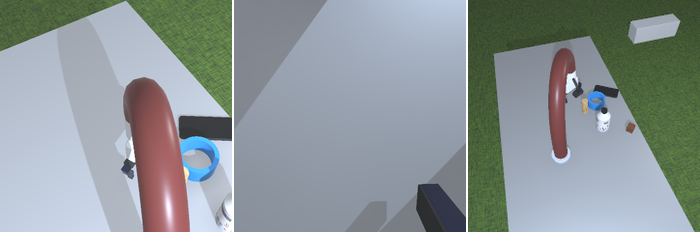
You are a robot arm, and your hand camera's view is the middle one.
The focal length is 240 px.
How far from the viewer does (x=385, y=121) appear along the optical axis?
0.378ft

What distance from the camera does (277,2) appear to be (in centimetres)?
10.1

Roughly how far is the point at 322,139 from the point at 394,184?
44 millimetres

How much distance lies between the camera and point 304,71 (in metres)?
0.108

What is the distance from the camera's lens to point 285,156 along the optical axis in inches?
4.66

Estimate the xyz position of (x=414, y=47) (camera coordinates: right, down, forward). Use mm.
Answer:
(29, -30, 107)

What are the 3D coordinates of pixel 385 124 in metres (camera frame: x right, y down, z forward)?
(0.017, 0.004, 0.115)

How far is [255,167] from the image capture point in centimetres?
12.0

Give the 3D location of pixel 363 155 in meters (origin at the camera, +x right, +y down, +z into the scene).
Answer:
(0.007, 0.019, 0.119)

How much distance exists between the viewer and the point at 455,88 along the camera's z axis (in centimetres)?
11.2

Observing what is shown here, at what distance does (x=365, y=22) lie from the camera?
104 millimetres

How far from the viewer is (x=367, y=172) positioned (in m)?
0.122

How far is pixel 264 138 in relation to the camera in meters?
0.116
